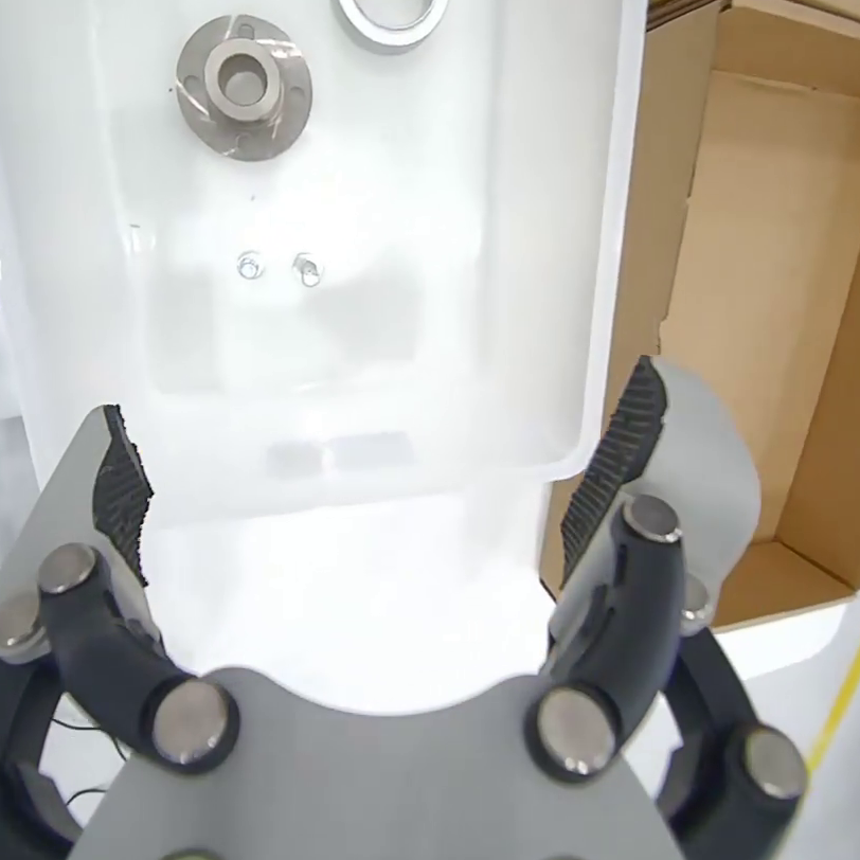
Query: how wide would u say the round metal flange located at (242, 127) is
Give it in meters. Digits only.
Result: 0.06
